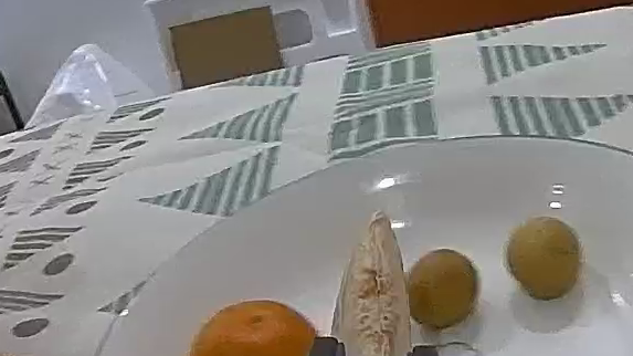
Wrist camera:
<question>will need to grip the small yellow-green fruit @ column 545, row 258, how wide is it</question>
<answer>2.6 cm, roughly.</answer>
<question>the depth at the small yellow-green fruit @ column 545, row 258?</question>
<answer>About 27.3 cm from the camera.</answer>
